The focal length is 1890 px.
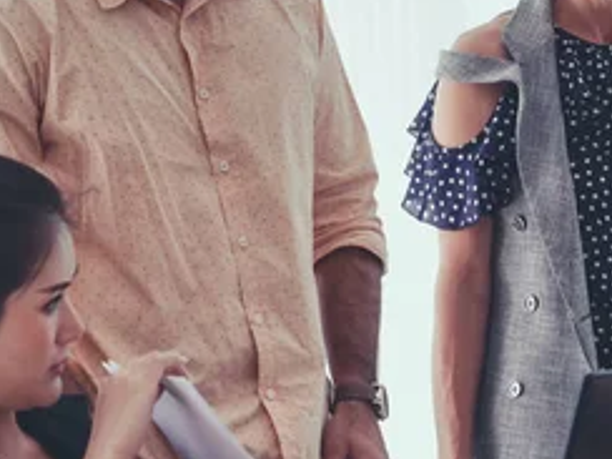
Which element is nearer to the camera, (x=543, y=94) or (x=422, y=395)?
(x=543, y=94)

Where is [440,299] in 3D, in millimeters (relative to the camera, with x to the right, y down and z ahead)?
(172, 90, 2417)

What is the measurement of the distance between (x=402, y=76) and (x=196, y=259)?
7.01ft

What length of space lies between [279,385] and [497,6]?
6.62 ft

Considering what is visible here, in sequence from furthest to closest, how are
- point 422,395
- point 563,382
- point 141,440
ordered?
point 422,395 → point 563,382 → point 141,440

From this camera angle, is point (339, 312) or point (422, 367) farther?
point (422, 367)

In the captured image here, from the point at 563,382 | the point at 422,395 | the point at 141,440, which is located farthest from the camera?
the point at 422,395

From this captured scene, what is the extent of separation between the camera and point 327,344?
2534mm

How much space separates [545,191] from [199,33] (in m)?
0.47

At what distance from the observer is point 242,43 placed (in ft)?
7.81

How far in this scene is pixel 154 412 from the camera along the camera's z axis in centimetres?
200

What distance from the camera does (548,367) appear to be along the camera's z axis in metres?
2.35

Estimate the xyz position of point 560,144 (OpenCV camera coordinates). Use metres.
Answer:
(0.32, -0.11, 2.35)

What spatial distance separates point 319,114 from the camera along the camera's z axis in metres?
2.50

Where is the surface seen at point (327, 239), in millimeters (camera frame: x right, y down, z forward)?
(29, 13, 2527)

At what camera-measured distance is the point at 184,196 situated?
2292 mm

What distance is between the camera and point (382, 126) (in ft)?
14.3

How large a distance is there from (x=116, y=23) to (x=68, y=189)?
0.22 meters

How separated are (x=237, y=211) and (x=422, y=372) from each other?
2026 mm

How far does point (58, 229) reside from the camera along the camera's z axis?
2.01 m

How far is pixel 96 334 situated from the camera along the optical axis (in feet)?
7.23

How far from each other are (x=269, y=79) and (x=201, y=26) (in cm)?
11
